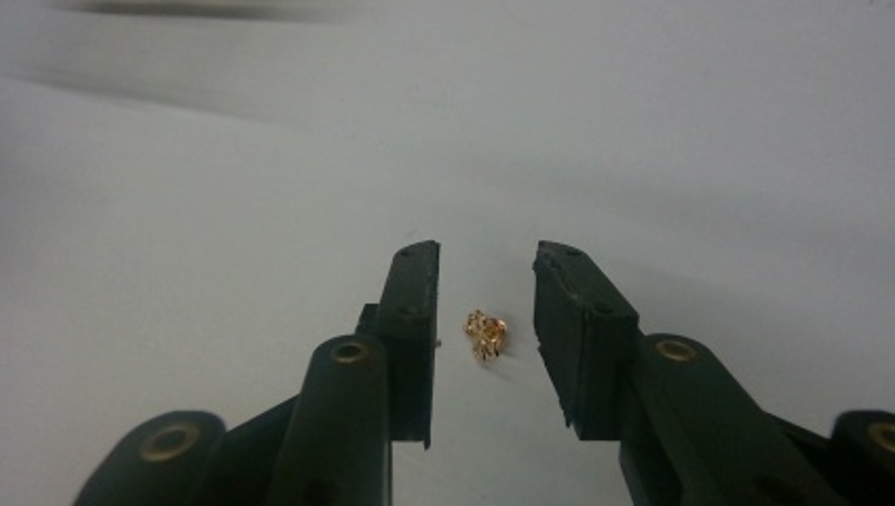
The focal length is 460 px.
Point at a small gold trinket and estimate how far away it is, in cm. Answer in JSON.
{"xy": [484, 336], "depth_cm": 16.2}
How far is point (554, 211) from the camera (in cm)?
17.6
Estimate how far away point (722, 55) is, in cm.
17.9
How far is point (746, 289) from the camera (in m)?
0.15
